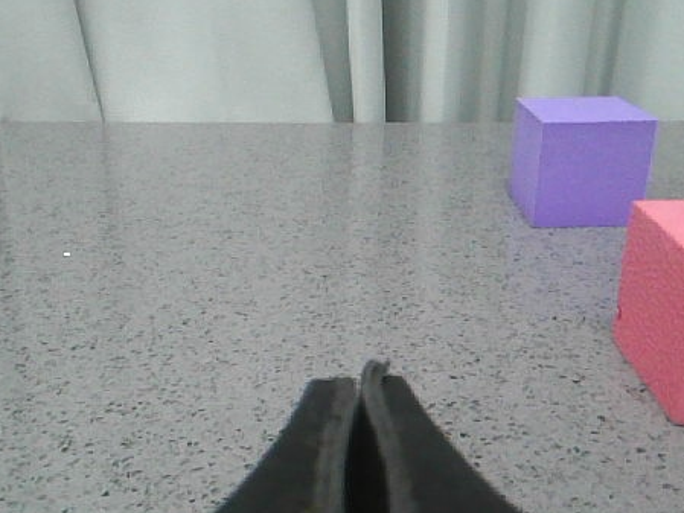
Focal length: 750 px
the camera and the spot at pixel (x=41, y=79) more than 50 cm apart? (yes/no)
Yes

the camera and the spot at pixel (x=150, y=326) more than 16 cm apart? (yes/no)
Yes

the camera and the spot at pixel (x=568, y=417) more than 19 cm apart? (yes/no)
Yes

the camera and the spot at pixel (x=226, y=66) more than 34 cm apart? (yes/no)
Yes

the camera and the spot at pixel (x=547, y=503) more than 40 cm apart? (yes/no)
No

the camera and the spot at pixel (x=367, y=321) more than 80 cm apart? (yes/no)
No

